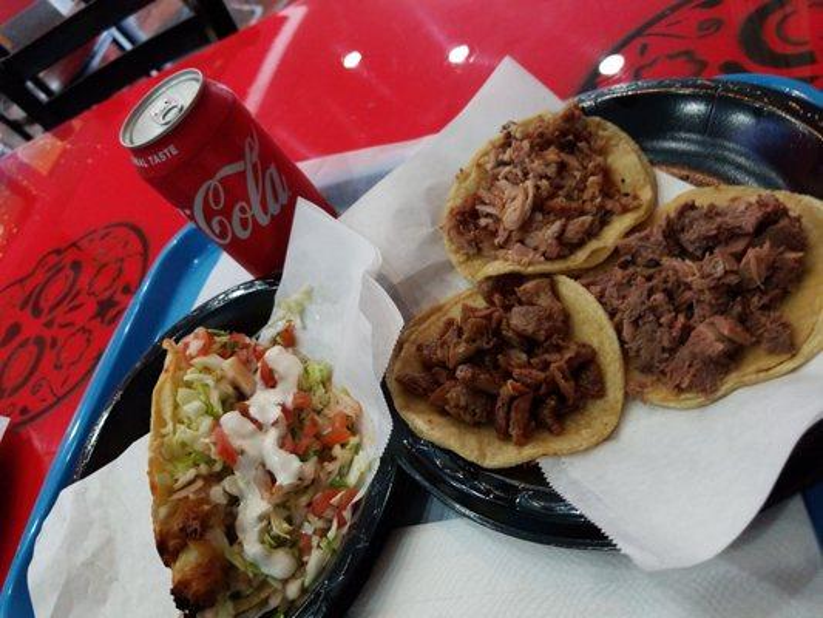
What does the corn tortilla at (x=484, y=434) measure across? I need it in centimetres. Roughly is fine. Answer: 12
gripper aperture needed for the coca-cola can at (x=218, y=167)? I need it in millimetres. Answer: 64
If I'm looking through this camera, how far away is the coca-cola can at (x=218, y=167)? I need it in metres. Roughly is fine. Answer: 0.51
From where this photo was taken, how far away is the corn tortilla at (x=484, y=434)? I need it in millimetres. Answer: 476
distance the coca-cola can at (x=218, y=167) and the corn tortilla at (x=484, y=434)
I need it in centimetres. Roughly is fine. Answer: 20
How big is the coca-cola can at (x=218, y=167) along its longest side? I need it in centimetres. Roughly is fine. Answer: 11
